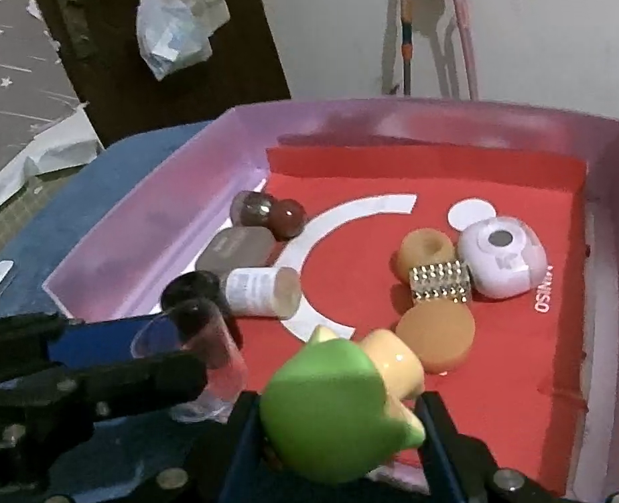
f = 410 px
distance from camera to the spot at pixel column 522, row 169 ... 10 inches.
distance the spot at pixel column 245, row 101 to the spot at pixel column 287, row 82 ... 10 inches.
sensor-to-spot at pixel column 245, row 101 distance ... 55 inches.
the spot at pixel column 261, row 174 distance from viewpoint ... 15 inches.
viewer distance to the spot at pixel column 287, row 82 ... 62 inches.
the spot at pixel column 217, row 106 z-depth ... 50 inches.
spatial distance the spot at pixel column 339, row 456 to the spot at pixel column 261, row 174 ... 12 inches.
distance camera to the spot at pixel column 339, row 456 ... 4 inches.
